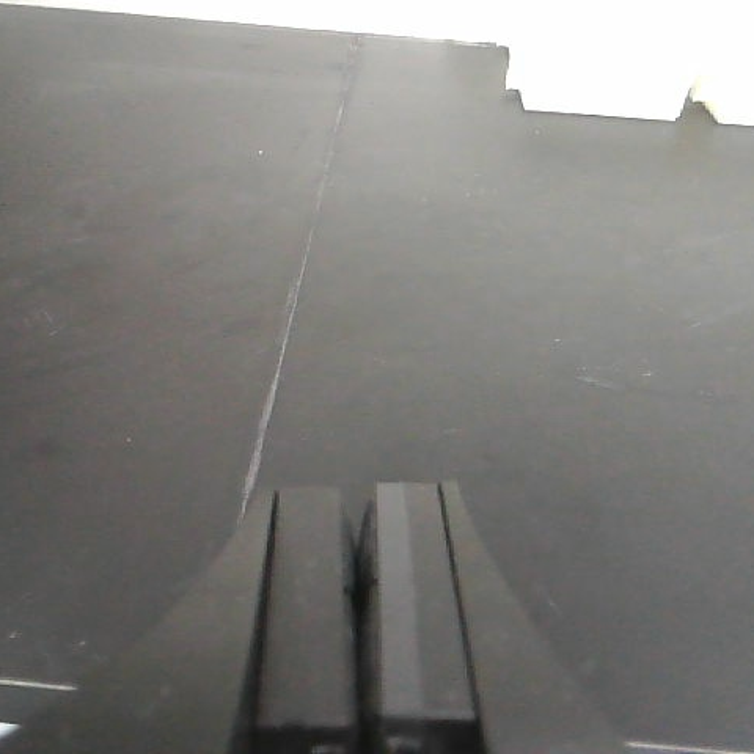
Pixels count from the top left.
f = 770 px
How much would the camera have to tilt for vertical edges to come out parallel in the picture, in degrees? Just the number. 39
